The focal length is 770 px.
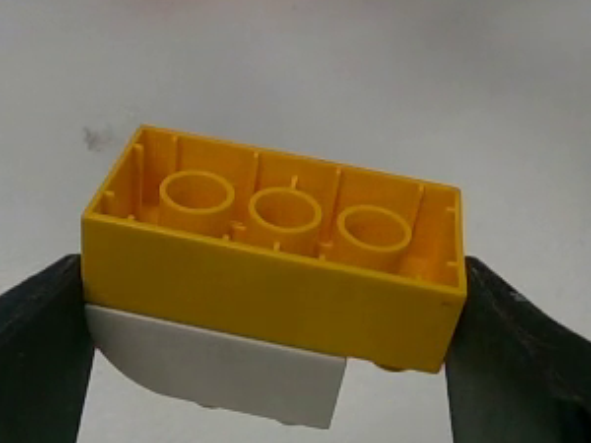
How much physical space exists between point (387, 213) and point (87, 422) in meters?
0.252

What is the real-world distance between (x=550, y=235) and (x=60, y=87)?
278 millimetres

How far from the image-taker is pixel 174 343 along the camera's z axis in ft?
0.439

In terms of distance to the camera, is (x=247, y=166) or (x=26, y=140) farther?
(x=26, y=140)

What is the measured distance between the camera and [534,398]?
0.286ft

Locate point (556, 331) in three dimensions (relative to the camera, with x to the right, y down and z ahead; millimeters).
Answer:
(35, 15, 105)

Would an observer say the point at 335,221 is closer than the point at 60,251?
Yes

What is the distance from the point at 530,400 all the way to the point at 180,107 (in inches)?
13.38

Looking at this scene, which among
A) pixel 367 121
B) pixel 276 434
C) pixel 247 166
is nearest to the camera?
pixel 247 166

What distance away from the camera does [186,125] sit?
405 mm

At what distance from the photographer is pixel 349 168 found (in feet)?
0.464

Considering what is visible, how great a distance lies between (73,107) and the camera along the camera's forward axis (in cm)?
39.4

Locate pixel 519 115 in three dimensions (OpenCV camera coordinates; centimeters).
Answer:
(13.3, -6.3, 45.5)

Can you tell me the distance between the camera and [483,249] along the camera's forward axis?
0.419 meters

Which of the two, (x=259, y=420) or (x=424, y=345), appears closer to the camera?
(x=424, y=345)

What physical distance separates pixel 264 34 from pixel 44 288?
0.332 metres

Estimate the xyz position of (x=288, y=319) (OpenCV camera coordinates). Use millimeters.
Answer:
(-1, 16, 128)

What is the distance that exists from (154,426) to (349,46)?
0.773 feet

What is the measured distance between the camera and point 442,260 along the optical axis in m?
0.134

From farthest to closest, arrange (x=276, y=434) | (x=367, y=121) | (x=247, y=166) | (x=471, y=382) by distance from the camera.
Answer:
1. (x=367, y=121)
2. (x=276, y=434)
3. (x=247, y=166)
4. (x=471, y=382)

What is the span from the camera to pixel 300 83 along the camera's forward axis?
0.428m

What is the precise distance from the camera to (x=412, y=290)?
4.79 inches

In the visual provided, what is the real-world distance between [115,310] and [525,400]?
0.072 m
